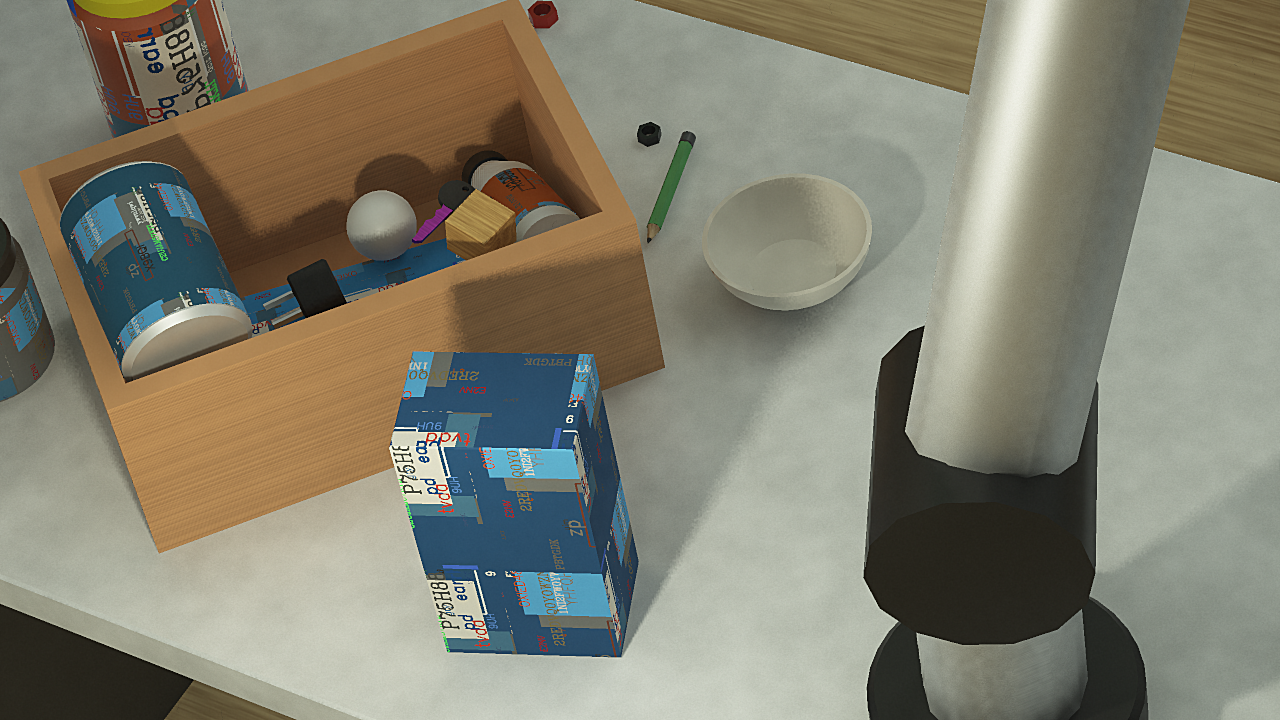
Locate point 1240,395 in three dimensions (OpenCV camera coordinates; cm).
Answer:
(32.6, 1.9, 208.0)

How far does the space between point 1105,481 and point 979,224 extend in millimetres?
439

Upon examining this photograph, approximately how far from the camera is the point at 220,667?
2.057 m

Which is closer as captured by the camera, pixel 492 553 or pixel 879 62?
pixel 492 553

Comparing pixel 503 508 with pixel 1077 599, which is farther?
pixel 503 508

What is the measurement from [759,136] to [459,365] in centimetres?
38.5

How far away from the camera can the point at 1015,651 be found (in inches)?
72.68

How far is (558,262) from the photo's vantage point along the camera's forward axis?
2066 mm

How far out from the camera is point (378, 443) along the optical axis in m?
2.113

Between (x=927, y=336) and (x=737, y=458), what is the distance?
1.261 feet

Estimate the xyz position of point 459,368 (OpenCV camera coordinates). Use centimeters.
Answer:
(-9.1, 0.4, 194.2)

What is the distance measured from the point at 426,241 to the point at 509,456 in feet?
1.185

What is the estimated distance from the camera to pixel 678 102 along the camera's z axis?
2.295 m

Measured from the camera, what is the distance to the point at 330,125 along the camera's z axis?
2196mm

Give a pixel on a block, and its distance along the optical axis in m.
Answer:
[479,226], 2.090 m

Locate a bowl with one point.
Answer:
(787,240)

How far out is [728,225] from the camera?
218.9 centimetres

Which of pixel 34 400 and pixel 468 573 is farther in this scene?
pixel 34 400

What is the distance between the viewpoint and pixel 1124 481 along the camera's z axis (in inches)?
80.74
